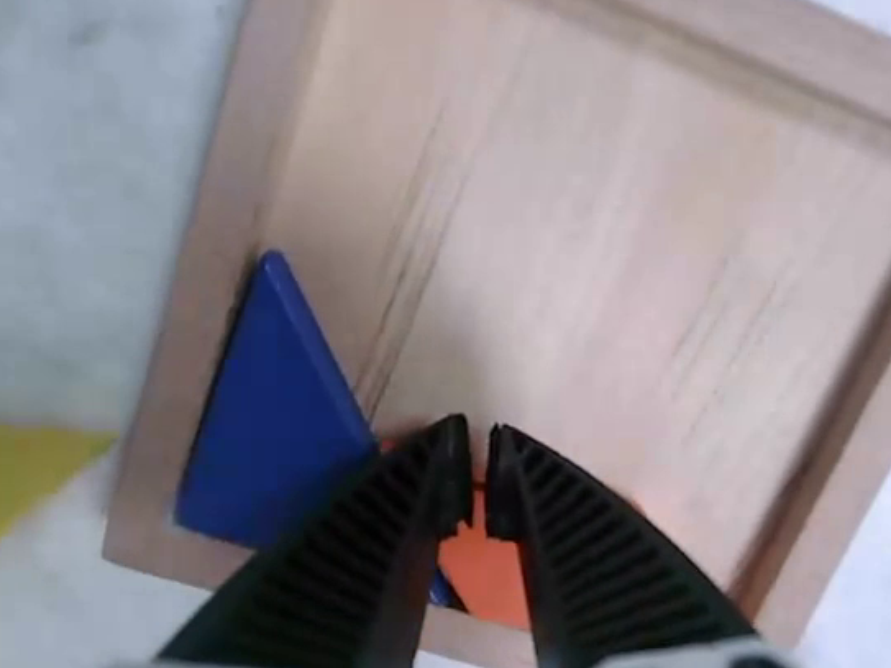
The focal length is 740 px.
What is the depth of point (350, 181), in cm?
12.3
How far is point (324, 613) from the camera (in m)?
0.089
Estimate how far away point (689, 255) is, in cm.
12.8
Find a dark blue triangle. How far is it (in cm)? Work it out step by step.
Location: (268, 409)
Endpoints: (213, 385), (370, 435)
Span in the image = sqrt((370 - 213)**2 + (435 - 385)**2) = 165 px
Physical span ~ 2.7 cm
Distance from the camera = focal length * physical span / span in the image = 740 * 2.7 / 165 = 12.1 cm
